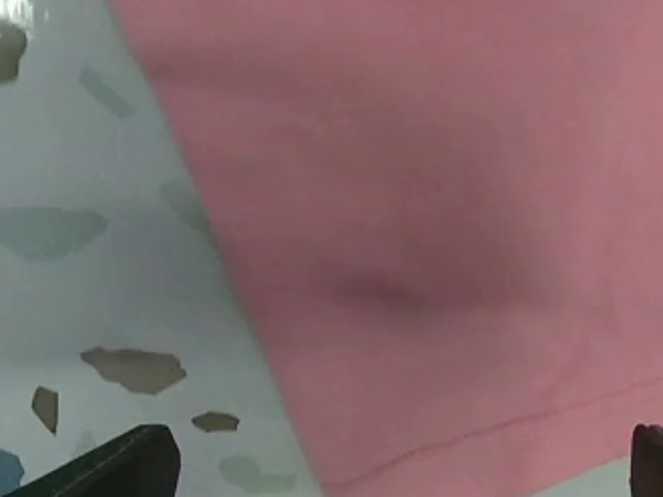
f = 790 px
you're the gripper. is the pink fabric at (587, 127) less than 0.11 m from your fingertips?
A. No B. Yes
B
